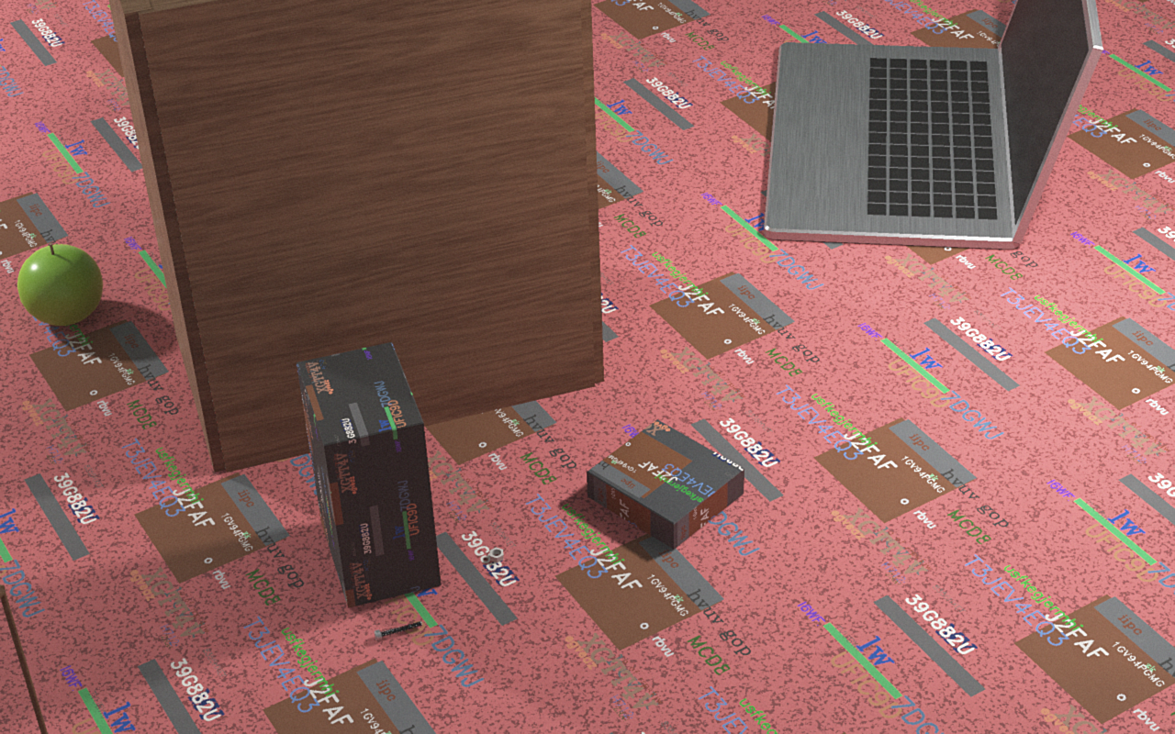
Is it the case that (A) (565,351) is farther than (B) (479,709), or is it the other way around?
(A) (565,351)

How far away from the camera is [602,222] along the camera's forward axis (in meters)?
1.804

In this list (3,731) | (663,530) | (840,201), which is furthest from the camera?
(840,201)

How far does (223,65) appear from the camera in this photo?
1.355 meters

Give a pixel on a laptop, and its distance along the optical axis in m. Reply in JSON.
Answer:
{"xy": [927, 133], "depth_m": 1.876}

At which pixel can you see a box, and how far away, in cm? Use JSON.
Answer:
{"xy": [665, 483], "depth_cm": 149.8}

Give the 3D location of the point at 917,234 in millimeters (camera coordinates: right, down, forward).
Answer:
(282, -113, 1755)

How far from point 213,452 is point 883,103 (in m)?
0.737

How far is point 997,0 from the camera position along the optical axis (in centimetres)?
208.5

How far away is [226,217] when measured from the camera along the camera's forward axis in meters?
1.426

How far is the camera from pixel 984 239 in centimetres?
174.8

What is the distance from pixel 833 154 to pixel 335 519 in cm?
67.4

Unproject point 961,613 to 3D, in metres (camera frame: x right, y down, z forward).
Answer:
(0.260, 0.171, 1.425)

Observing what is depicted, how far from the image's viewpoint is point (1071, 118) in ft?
5.457

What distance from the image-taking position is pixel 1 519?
153.0cm

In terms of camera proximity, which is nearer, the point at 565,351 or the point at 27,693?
the point at 27,693

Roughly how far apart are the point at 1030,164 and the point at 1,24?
41.83 inches

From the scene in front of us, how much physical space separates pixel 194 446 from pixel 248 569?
0.149m

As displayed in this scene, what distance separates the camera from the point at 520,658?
1.405 meters
